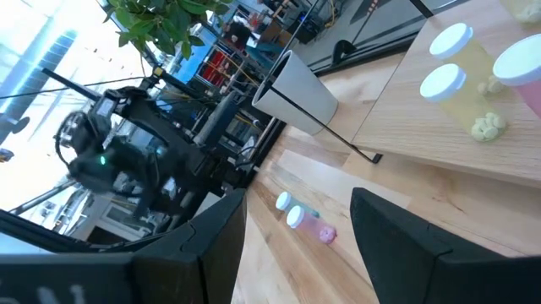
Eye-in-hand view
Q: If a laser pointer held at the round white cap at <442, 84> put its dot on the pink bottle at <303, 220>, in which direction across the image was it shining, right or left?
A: Left.
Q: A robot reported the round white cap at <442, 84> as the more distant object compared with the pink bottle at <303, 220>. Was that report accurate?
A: No.
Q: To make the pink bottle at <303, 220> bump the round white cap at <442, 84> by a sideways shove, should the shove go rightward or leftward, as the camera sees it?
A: Rightward.
